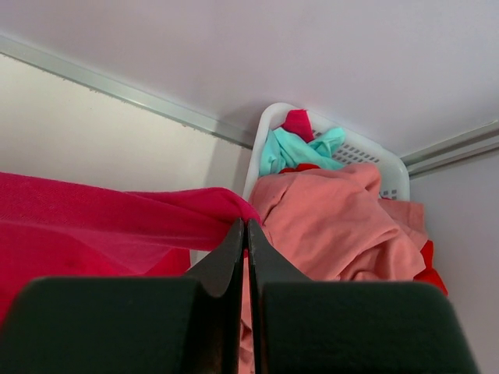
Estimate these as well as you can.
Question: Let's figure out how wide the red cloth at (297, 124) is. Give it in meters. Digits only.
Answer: 0.039

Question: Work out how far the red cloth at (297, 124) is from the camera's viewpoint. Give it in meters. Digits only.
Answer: 0.405

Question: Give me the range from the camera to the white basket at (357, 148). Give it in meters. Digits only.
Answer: 0.457

